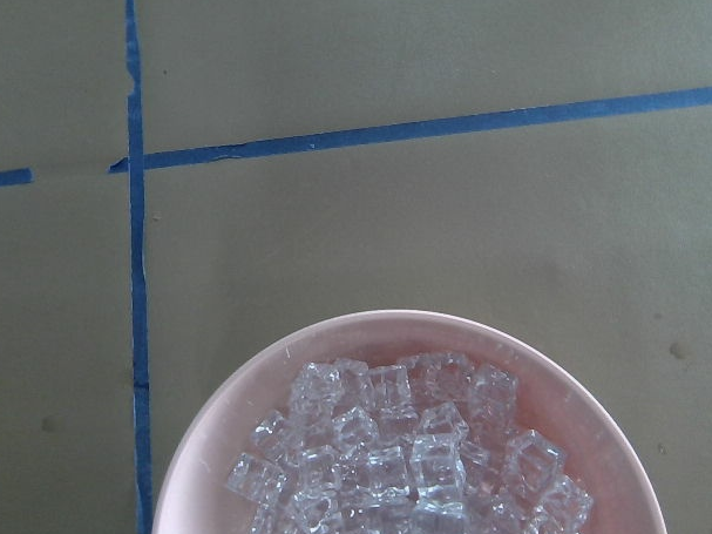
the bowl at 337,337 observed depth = 0.236 meters
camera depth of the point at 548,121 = 0.320 meters
